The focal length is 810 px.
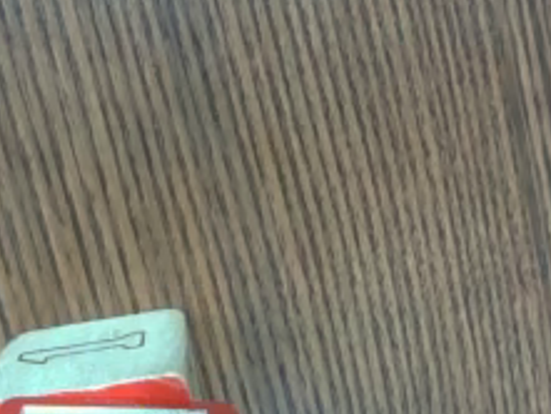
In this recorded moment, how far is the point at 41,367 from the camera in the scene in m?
0.11

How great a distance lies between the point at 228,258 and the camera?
0.13 metres

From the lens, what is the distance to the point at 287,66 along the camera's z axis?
125 mm

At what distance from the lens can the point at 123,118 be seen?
12.4 cm

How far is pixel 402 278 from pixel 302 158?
0.083 ft

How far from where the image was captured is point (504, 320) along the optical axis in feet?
0.45

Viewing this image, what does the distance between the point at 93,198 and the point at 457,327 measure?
0.06 metres

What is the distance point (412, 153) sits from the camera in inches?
5.12

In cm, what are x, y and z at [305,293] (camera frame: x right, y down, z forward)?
(0.4, 1.4, 13.2)

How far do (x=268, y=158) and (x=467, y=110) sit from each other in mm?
31

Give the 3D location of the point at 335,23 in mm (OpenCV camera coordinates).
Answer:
(8, -27, 125)

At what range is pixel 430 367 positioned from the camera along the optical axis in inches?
5.37

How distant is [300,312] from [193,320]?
0.68 inches

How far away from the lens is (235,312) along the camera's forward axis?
13.1cm

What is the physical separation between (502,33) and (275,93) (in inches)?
1.38

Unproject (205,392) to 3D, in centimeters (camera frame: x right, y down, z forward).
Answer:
(-1.2, 3.1, 13.2)

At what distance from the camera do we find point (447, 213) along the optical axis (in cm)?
13.2

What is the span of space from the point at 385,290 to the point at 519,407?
31mm
